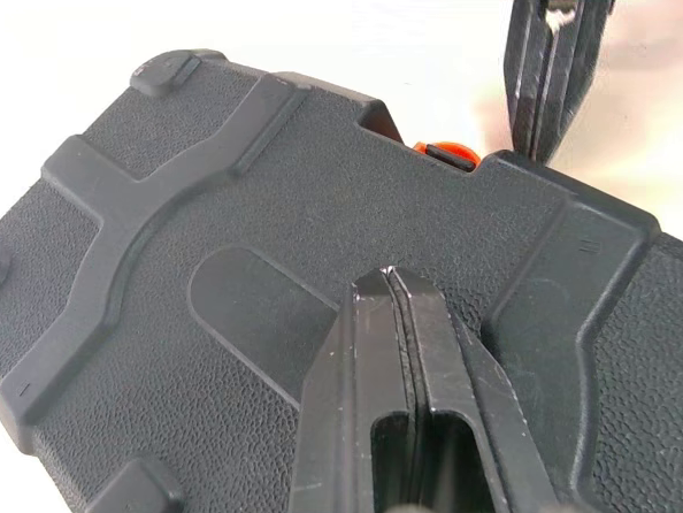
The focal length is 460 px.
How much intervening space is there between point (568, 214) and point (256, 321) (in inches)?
3.27

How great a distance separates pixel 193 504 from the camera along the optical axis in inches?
4.23

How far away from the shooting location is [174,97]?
0.174 m

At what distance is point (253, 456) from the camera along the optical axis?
10.7cm

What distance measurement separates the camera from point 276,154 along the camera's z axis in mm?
145

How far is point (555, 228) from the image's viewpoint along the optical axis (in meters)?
0.108

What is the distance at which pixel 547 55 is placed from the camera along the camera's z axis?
149 millimetres

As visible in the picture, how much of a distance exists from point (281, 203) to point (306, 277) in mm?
27

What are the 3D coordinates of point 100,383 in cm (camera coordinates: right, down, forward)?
(-6.9, 3.6, 13.0)

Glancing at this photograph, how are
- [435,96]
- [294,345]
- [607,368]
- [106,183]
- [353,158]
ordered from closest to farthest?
[607,368], [294,345], [353,158], [106,183], [435,96]

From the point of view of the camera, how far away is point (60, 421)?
129 millimetres

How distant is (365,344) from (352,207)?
0.066 m

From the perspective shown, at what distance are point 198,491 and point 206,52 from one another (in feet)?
0.516

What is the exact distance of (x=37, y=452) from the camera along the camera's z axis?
0.132 metres

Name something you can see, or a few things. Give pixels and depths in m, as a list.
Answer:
- textured lid [213, 213]: 0.143 m

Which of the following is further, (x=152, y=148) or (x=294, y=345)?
(x=152, y=148)

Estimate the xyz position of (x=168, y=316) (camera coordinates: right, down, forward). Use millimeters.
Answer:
(-50, 17, 131)

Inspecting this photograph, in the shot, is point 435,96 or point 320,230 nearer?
point 320,230
